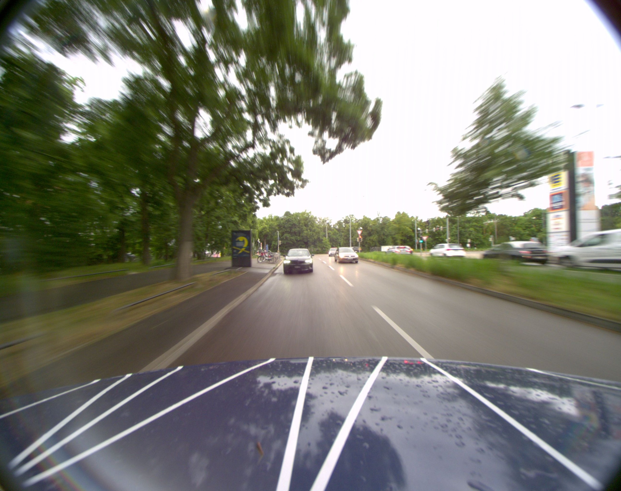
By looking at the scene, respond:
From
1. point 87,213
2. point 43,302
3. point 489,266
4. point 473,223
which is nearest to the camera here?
point 43,302

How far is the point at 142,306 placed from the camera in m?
4.96

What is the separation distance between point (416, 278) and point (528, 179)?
18.3 ft

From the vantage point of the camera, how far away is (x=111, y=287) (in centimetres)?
798

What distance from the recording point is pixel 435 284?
8.97 m

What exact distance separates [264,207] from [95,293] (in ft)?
33.4

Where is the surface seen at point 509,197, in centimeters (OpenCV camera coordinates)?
(672, -170, 742)

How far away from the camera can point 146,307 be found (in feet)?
16.0

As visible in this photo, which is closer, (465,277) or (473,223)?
(465,277)

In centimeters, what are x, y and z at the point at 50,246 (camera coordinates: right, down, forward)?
(-1004, -4, 837)

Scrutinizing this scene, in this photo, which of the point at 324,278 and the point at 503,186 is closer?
the point at 503,186

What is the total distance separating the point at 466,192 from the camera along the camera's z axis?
28.7ft

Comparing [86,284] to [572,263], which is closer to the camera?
[86,284]

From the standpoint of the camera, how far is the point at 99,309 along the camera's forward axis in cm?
515

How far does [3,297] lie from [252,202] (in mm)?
10112

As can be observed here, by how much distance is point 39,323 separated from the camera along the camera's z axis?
435 cm

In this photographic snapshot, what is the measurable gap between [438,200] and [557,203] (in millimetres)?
22164

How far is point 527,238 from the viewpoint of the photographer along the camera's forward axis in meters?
69.2

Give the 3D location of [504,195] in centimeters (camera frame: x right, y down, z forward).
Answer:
(653, -176, 738)

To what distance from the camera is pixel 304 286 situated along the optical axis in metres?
9.27

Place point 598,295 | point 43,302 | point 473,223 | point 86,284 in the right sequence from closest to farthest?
point 598,295
point 43,302
point 86,284
point 473,223

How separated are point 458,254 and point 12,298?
25528 mm

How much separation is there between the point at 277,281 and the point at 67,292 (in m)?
7.27
